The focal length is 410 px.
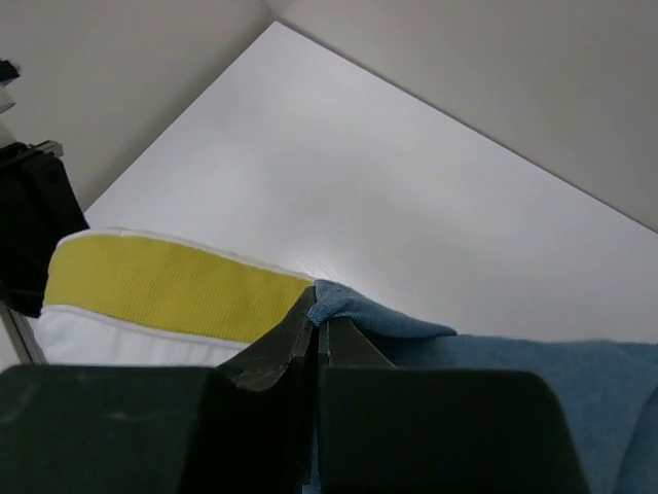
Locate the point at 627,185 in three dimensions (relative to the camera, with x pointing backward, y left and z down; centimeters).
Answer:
(-42.9, -31.1, -6.3)

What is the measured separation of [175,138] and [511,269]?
60.9cm

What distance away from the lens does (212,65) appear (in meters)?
0.766

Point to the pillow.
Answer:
(165,283)

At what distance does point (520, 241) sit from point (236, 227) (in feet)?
1.318

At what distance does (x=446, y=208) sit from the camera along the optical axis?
533 mm

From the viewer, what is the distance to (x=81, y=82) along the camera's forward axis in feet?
2.075

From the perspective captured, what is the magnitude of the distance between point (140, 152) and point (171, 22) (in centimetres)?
23.6

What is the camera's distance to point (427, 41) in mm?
489

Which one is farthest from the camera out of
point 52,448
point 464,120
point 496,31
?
point 464,120

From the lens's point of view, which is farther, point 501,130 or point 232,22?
point 232,22

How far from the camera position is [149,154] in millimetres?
742

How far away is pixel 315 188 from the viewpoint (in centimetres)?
60.5

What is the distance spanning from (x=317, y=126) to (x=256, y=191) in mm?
143

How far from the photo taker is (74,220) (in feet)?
0.844

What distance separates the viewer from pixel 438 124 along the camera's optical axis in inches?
22.86

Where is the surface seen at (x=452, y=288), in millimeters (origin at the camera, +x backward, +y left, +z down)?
(-495, -141, 55)

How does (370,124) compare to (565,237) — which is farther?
(370,124)
